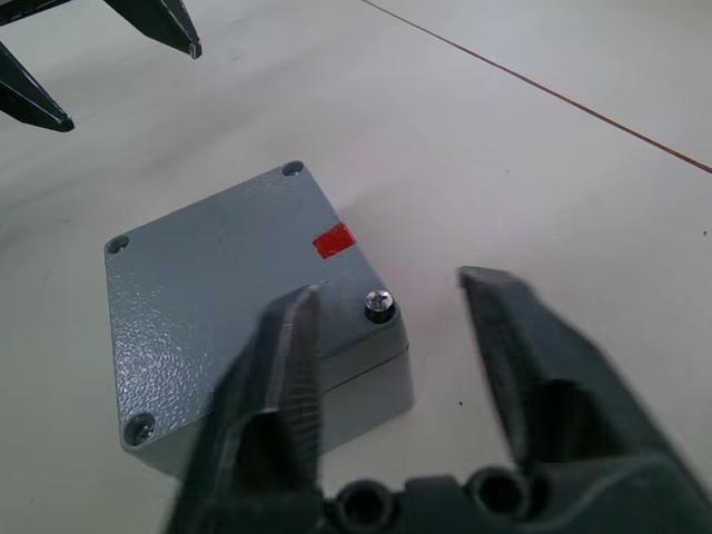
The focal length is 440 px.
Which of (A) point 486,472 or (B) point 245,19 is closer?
(A) point 486,472

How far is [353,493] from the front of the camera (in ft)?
0.201

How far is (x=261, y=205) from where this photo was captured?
0.446ft

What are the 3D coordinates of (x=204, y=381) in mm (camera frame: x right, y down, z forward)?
(-36, 27, 102)

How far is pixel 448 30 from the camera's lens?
0.309 metres

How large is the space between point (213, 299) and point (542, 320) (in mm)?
82

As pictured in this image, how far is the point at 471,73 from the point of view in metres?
0.271

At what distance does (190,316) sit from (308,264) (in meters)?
0.034

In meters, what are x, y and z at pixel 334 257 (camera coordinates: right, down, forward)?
(-0.006, -0.002, 0.118)

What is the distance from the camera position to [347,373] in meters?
0.109

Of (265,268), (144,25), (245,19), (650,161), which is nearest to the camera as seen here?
(265,268)

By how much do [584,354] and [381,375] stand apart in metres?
0.063

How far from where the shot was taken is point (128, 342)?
0.113m

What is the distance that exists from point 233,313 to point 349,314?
3.1 cm

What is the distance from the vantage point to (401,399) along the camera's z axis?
0.137 m

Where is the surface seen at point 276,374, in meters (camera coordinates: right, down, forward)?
(-0.013, 0.017, 0.069)

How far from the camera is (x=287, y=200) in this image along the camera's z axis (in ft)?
0.446

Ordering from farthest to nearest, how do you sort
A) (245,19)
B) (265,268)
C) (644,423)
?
(245,19) > (265,268) > (644,423)

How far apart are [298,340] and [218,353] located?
0.110 feet

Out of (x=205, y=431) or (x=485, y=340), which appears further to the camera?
(x=485, y=340)

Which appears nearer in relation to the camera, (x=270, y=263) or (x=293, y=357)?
(x=293, y=357)

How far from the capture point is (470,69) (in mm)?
275

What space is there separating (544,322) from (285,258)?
0.071 metres
